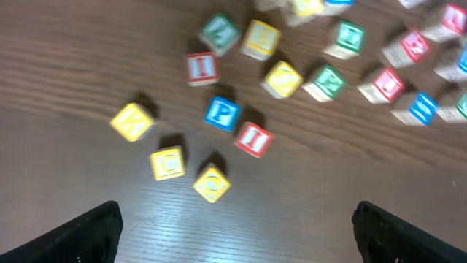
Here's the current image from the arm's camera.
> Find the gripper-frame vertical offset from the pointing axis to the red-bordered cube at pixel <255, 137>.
Shift 5.0 cm down.
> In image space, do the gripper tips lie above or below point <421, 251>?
In the picture, the gripper tips are above point <421, 251>.
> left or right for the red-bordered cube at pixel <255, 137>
I'd say right.
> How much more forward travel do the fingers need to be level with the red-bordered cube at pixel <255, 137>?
Approximately 16.3 cm.
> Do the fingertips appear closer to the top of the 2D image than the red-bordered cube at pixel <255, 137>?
No.
